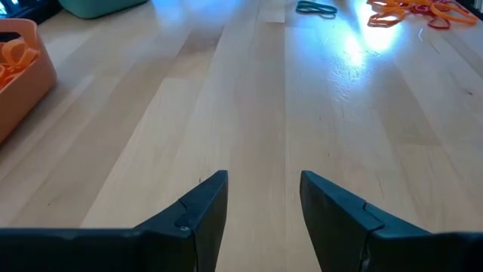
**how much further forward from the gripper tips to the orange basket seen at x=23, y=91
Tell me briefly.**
About 12.1 cm, forward only.

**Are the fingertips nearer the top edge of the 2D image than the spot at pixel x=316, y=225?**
Yes.

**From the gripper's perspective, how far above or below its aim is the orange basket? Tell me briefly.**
Approximately 2.1 cm up.

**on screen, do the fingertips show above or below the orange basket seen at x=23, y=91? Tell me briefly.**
The fingertips appear below the orange basket seen at x=23, y=91 in the picture.

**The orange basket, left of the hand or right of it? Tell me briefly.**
From what I can see, left.

